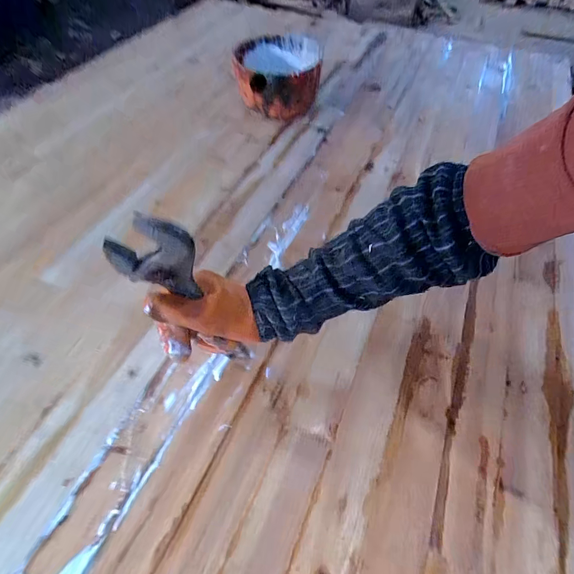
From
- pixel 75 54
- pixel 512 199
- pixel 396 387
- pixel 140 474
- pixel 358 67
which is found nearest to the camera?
pixel 512 199

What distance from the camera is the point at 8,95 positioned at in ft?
6.47

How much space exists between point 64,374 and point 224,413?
0.21 m

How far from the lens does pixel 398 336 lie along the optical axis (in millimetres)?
478

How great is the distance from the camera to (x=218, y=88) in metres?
0.91

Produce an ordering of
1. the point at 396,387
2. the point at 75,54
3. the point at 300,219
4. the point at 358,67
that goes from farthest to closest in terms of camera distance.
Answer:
1. the point at 75,54
2. the point at 358,67
3. the point at 300,219
4. the point at 396,387

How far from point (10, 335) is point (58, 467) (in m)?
0.20

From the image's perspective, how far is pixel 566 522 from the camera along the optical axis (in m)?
0.35

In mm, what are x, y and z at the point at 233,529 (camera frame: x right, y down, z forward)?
(-54, 242, 344)

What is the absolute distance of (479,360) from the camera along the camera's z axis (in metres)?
0.45

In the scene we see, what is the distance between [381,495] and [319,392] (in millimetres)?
126

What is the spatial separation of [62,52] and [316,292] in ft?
7.32

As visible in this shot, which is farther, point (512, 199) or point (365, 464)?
point (365, 464)

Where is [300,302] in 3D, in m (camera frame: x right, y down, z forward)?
(0.014, 0.015, 0.334)

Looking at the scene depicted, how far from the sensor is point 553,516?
1.152ft

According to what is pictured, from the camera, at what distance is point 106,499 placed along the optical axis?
14.14 inches

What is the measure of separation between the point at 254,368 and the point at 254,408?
0.05m

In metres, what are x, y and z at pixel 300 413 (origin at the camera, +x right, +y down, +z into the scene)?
(0.016, 0.153, 0.415)

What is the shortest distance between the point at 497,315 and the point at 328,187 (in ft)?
1.18

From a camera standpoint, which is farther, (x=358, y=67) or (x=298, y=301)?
(x=358, y=67)

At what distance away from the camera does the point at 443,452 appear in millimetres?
386

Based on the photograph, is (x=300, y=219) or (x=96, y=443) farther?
(x=300, y=219)

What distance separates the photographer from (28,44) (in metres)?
1.76
